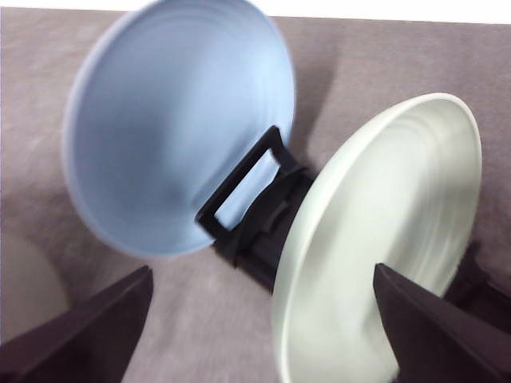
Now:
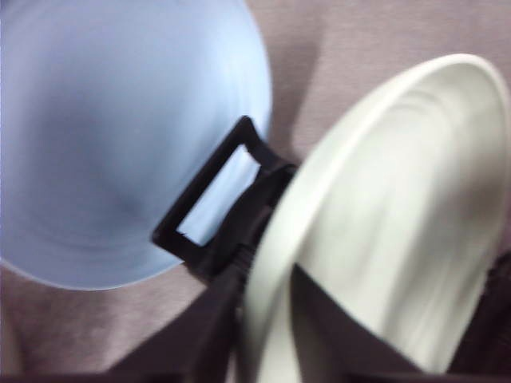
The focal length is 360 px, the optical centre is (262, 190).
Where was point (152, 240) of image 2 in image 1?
[195, 220]
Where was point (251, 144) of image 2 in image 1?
[277, 149]
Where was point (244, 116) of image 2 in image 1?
[273, 126]
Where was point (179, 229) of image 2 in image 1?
[215, 214]
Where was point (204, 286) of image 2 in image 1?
[228, 267]
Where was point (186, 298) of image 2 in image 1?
[212, 273]
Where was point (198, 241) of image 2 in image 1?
[227, 226]
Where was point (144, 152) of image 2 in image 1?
[191, 149]
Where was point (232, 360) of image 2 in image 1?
moved
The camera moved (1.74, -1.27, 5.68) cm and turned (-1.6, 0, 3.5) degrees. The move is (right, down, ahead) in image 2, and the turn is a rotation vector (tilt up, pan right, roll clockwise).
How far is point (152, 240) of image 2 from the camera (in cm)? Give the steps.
In image 1: (195, 220)
Lens distortion: small
Without the rotation = (195, 220) rotated by (1.6, 0, -3.5) degrees = (197, 214)
Disparity in x = 197 - 152 = 45 px
Pixels from centre = 197 - 262 = -65 px
Depth = (focal length * move right - pixels from centre * move ahead) / disparity = (360 * 1.74 - (-65) * 5.68) / 45 = (626.4 - (-369.2)) / 45 = 995.6 / 45 = 22.1 cm
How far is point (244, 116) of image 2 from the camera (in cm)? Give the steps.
In image 1: (273, 126)
Lens distortion: small
Without the rotation = (273, 126) rotated by (1.6, 0, -3.5) degrees = (269, 115)
Disparity in x = 269 - 244 = 25 px
Pixels from centre = 269 - 262 = 7 px
Depth = (focal length * move right - pixels from centre * move ahead) / disparity = (360 * 1.74 - 7 * 5.68) / 25 = (626.4 - 39.76) / 25 = 586.64 / 25 = 23.5 cm
